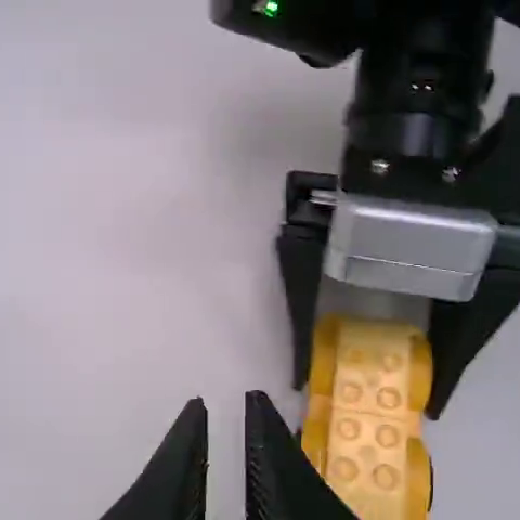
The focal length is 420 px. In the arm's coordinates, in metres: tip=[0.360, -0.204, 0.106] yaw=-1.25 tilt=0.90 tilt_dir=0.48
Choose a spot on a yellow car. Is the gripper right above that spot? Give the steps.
Yellow car: pixel (369, 423)
Spot straight below the gripper: (280, 438)
Gap right in the image ≈ 0.041 m
Gap up in the image ≈ 0.004 m
Image right, in the arm's axes = (cos(yaw), sin(yaw)) = (cos(-1.25), sin(-1.25)) = (0.315, -0.949)
Image up, in the arm's axes = (-sin(yaw), cos(yaw)) = (0.949, 0.315)
Move = gap right · image right + gap up · image up = 0.041 · (0.315, -0.949) + 0.004 · (0.949, 0.315) = (0.017, -0.038) m
New position = tip + move = (0.360, -0.204) + (0.017, -0.038) = (0.377, -0.242) m
Length of the move = √(0.017² + (-0.038)²) = 0.042 m
Lined up (within 0.02 m)? 0.042 ≥ 0.02, so no
